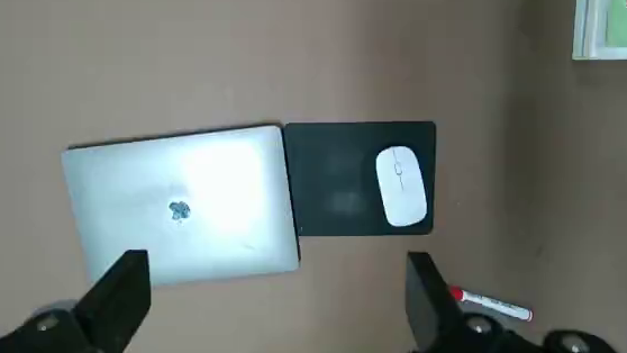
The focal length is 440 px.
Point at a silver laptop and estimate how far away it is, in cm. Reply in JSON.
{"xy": [201, 200], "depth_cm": 60.1}
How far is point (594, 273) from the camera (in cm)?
62.7
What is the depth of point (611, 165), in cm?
60.1
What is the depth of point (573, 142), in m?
0.60
